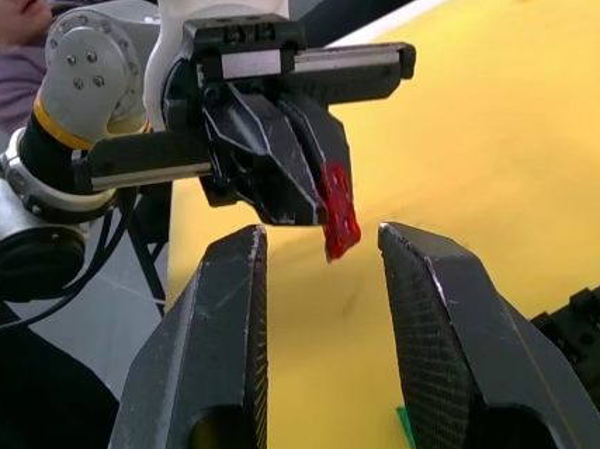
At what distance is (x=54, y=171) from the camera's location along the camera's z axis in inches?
12.46

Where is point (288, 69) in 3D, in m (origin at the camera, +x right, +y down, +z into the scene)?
(-0.004, -0.050, 0.175)

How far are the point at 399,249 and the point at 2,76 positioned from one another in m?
1.018

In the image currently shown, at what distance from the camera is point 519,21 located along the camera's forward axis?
0.451 meters

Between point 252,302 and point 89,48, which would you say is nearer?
point 252,302

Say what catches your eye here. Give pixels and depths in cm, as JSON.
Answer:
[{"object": "red fuse", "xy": [337, 211], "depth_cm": 11.3}]

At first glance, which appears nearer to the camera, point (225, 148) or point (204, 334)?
point (204, 334)

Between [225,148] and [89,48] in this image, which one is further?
[89,48]

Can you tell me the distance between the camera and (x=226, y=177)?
0.168 m

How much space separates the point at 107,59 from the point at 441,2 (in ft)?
1.424

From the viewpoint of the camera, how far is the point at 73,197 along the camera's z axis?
1.088 ft

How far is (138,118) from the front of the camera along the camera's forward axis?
284 mm

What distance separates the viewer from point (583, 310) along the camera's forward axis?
213 millimetres

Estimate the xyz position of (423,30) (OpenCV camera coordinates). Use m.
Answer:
(0.117, -0.184, 0.517)

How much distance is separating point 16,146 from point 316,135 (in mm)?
260

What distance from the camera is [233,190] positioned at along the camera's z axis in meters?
0.166

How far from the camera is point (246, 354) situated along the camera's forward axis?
6.5cm
